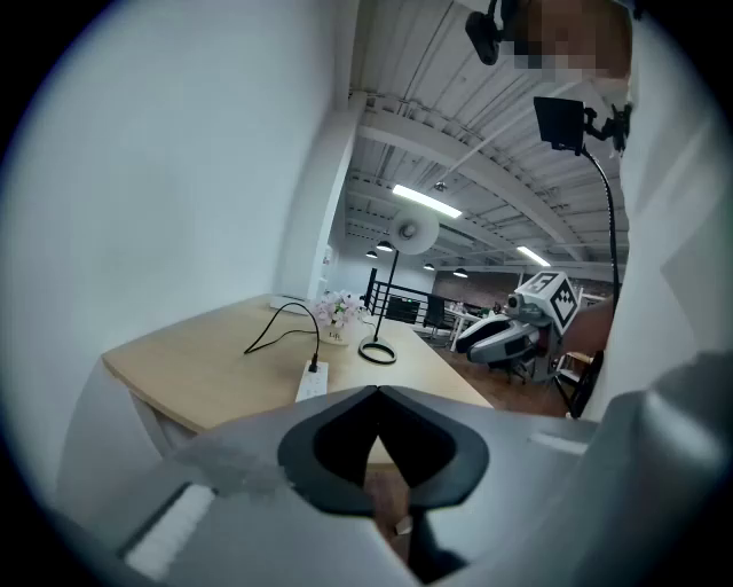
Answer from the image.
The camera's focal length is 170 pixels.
Need depth of pixel (x=336, y=173) from the camera. 1.29 metres, roughly.
Give the depth of pixel (x=495, y=392) relative to the camera. Close to 1.74 metres.
Looking at this photo, what's the depth of pixel (x=360, y=151)? Roughly 2.31 metres.
For this photo, is pixel (x=511, y=219) or pixel (x=218, y=306) closer to the camera? Pixel (x=218, y=306) is closest.
Camera-wise, pixel (x=503, y=319) or pixel (x=381, y=180), which is closer? Pixel (x=503, y=319) is nearer the lens.
